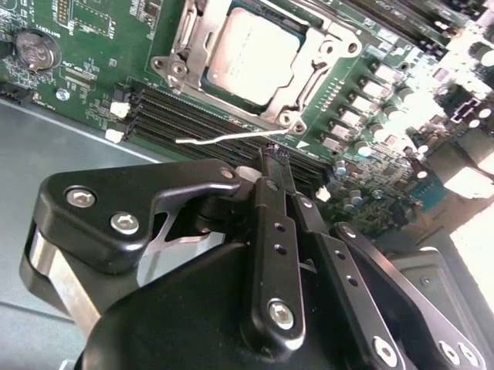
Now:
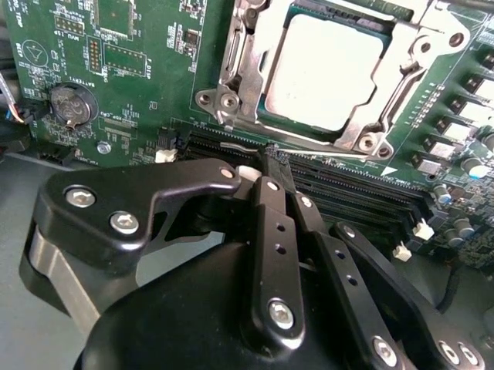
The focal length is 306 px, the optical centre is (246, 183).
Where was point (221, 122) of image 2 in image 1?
[170, 86]
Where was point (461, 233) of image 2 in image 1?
[352, 200]
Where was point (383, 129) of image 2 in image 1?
[298, 109]
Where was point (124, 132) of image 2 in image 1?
[83, 83]
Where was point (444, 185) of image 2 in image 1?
[343, 161]
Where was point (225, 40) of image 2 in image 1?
[179, 17]
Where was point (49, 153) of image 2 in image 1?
[8, 92]
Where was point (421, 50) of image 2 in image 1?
[327, 51]
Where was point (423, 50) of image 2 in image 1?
[328, 51]
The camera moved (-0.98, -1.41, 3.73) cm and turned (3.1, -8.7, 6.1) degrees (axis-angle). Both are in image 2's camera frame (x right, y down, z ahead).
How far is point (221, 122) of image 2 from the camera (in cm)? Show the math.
Same point in image 1: (170, 86)
Lens distortion: small
Without the rotation = (170, 86) rotated by (-3.1, 8.7, -6.1) degrees = (210, 112)
Shift in x = 210 − 221 = -11 px
Pixels from centre = 210 − 246 = -36 px
Depth = (focal length × move right − pixels from centre × move ahead) ÷ shift = (306 × (-0.98) − (-36) × 3.73) ÷ (-11) = (-299.88 − (-134.28)) ÷ (-11) = -165.6 ÷ (-11) = 15.1 cm
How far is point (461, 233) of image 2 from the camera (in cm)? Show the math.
Same point in image 1: (352, 200)
Lens distortion: small
Without the rotation = (352, 200) rotated by (-3.1, 8.7, -6.1) degrees = (410, 204)
Shift in x = 410 − 461 = -51 px
Pixels from centre = 410 − 246 = 164 px
Depth = (focal length × move right − pixels from centre × move ahead) ÷ shift = (306 × (-0.98) − 164 × 3.73) ÷ (-51) = (-299.88 − 611.72) ÷ (-51) = -911.6 ÷ (-51) = 17.9 cm
